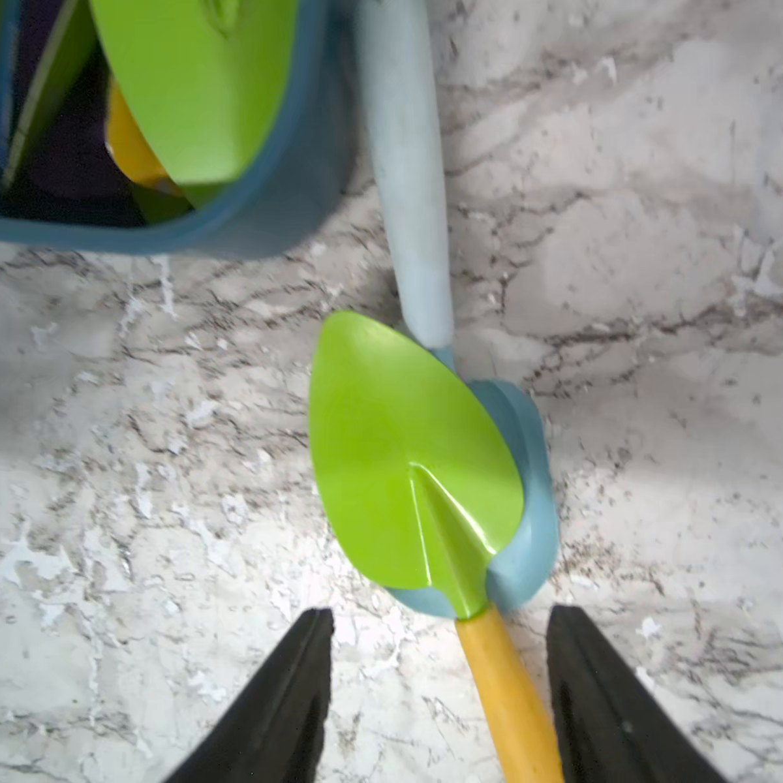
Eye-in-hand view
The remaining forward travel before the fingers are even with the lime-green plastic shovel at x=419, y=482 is 7 centimetres.
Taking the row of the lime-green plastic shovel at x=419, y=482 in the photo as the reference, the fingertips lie below it.
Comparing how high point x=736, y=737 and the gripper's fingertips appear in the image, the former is lower.
